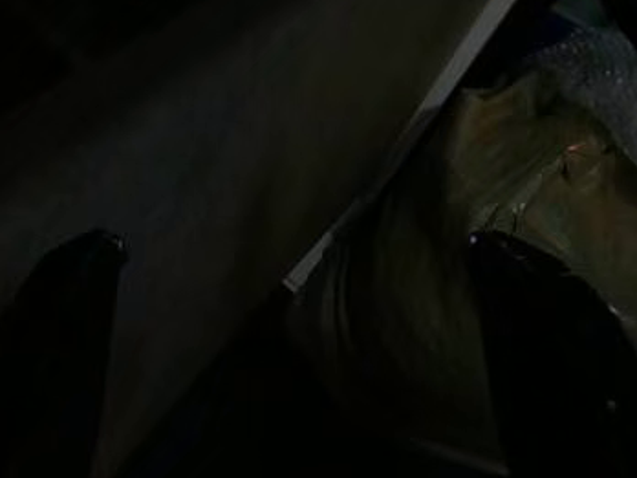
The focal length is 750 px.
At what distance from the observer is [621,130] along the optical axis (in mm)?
735

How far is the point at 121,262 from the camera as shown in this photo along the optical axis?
0.361ft

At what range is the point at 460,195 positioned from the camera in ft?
2.26

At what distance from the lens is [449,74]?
0.56m

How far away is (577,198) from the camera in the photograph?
70.9cm
